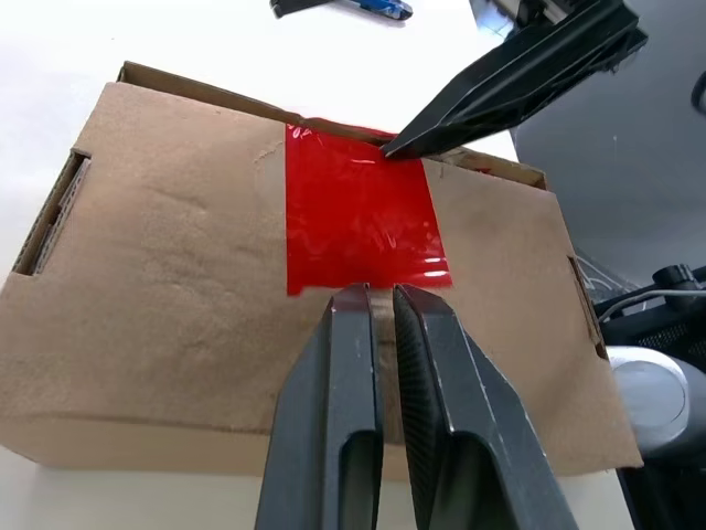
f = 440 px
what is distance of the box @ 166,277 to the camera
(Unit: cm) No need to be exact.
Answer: 10 centimeters
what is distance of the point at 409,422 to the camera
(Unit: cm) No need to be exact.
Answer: 7 centimeters
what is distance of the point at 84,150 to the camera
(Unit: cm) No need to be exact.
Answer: 11 centimeters
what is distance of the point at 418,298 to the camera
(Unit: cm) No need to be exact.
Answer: 9 centimeters
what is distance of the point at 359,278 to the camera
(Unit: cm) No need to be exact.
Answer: 11 centimeters
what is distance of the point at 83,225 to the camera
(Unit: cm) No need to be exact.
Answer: 10 centimeters
